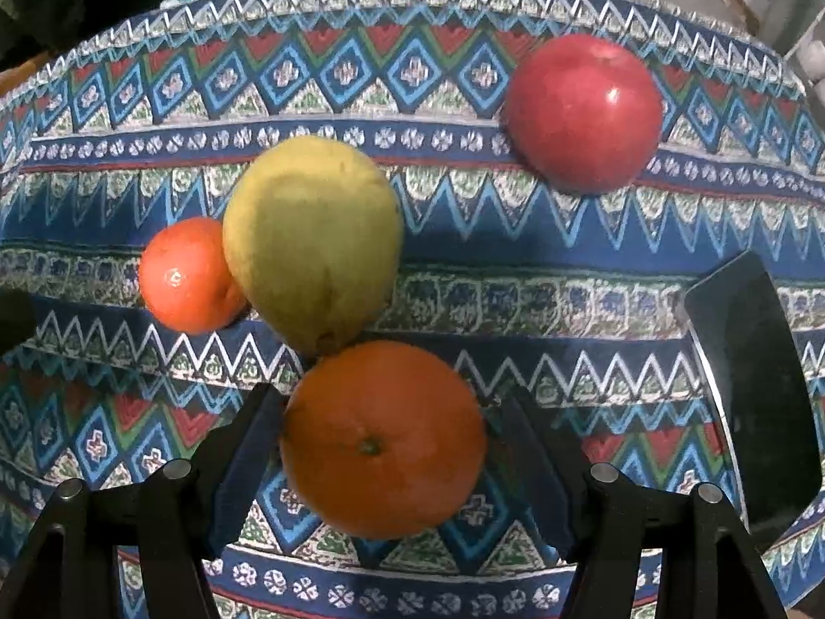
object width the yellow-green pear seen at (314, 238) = 0.059 meters
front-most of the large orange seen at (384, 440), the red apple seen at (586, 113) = The large orange
